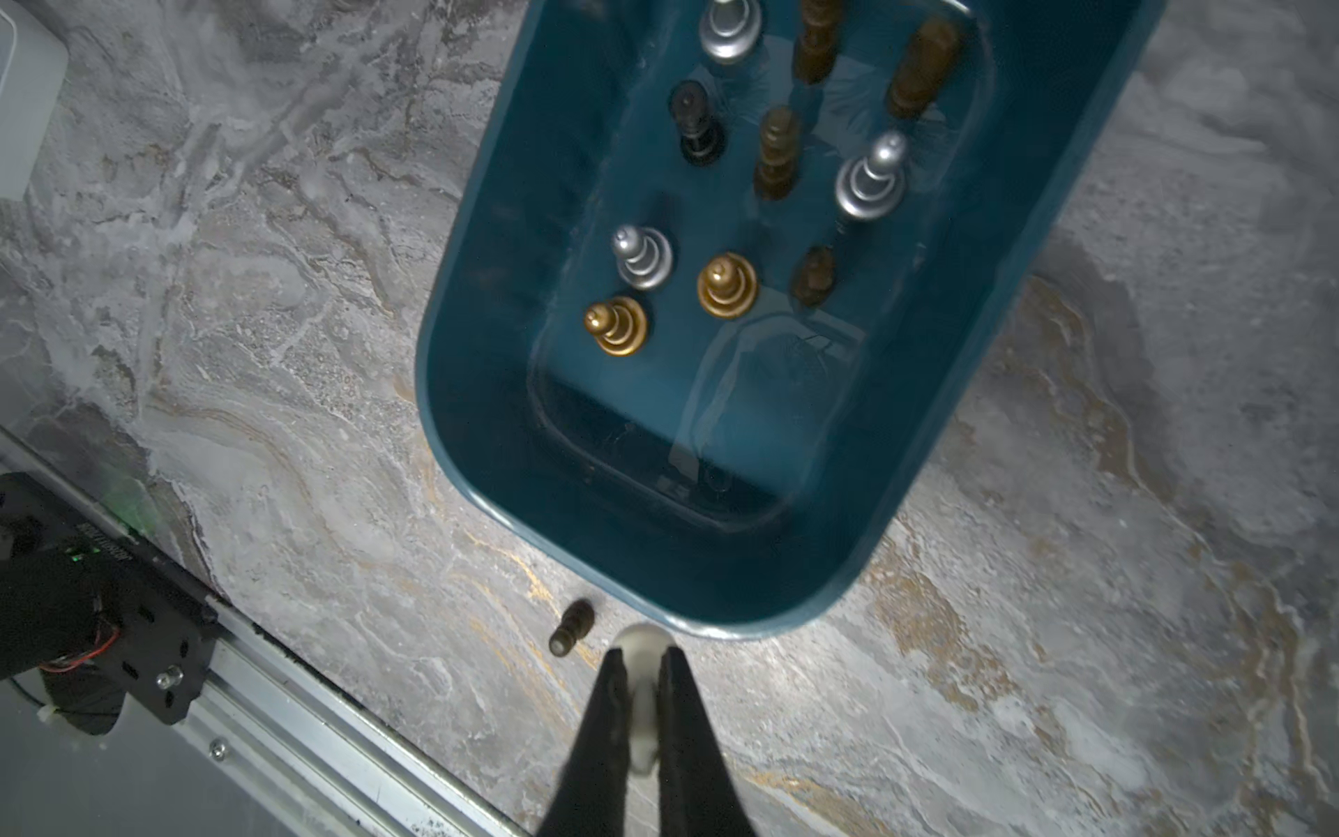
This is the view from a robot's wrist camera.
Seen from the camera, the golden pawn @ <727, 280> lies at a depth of 0.173 meters.
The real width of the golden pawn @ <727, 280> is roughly 0.025 meters.
